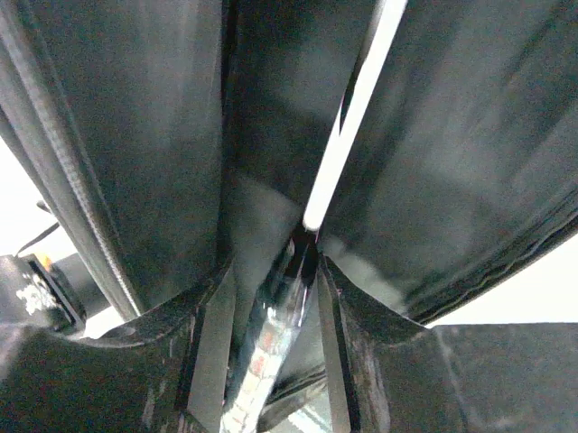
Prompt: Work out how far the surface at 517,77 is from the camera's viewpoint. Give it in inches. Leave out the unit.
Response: 4.4

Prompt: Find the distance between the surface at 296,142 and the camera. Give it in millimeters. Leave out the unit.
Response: 173

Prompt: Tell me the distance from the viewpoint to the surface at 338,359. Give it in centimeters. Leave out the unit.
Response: 9.6

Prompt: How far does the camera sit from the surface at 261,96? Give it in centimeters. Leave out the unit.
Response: 17.4

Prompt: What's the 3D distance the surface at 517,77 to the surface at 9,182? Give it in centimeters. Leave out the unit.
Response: 60.7

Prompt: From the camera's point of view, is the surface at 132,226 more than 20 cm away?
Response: No.

